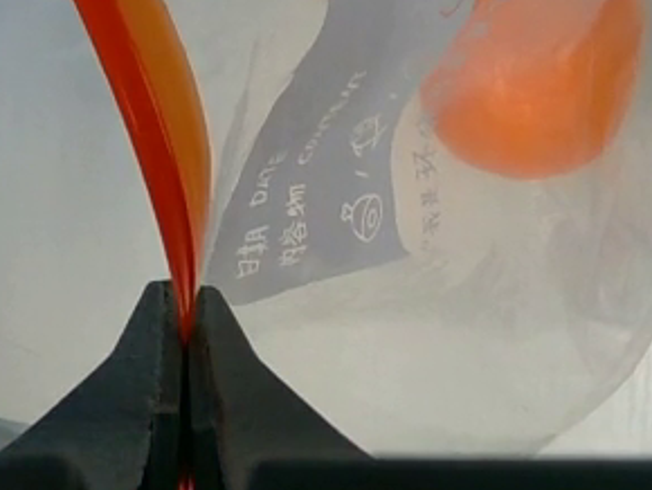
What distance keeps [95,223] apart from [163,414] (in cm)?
36.6

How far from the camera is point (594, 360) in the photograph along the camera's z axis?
14.61 inches

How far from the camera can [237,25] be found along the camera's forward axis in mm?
389

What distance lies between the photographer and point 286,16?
380 millimetres

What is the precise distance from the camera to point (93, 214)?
44.1 cm

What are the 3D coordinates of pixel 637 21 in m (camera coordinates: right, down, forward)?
(0.108, -0.079, 0.322)

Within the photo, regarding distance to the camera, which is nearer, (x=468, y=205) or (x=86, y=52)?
(x=468, y=205)

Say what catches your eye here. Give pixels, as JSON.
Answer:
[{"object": "zip-top bag", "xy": [367, 93]}]

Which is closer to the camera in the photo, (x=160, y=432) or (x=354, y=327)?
(x=160, y=432)

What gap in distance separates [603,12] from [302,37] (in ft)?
0.409

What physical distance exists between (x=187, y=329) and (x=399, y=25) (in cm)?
26.3

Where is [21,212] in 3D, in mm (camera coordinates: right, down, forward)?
(-164, -17, 458)

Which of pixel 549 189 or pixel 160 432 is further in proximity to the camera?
pixel 549 189

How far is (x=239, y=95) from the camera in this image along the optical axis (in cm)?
39.5

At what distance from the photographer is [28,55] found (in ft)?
1.423

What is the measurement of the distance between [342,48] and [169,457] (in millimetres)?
313

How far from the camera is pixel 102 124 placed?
0.427 meters

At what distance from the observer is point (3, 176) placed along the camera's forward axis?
0.457 metres
